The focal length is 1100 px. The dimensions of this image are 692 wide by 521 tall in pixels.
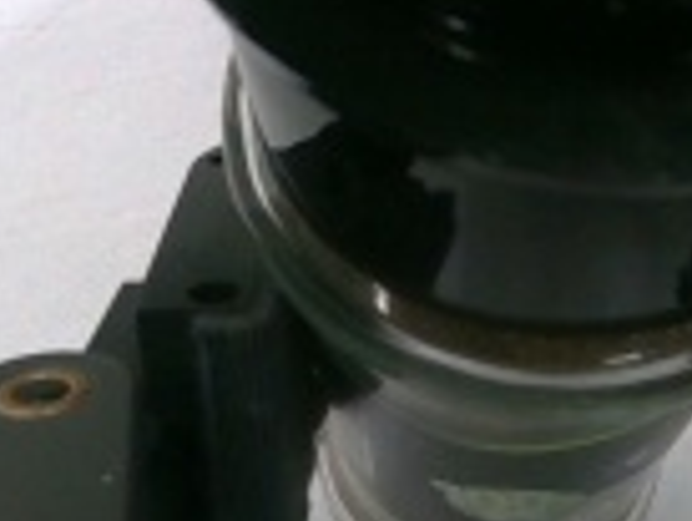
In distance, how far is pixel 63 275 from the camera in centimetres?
15.5

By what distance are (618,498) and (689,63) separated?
59 mm

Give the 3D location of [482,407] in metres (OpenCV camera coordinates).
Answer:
(0.008, 0.008, 0.060)

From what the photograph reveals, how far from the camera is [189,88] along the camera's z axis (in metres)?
0.169

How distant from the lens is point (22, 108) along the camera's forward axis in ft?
0.554

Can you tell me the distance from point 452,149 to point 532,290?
0.50 inches

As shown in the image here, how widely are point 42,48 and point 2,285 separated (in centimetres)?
4.0

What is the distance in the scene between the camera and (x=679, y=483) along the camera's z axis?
13.5 centimetres

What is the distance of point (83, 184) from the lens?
16.2 cm

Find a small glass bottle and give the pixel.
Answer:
[512,341]

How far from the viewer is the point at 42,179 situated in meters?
0.163

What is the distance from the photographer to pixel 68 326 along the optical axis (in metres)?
0.151

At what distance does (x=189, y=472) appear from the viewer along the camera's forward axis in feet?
0.208

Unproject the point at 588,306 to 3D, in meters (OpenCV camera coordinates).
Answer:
(0.011, 0.002, 0.050)
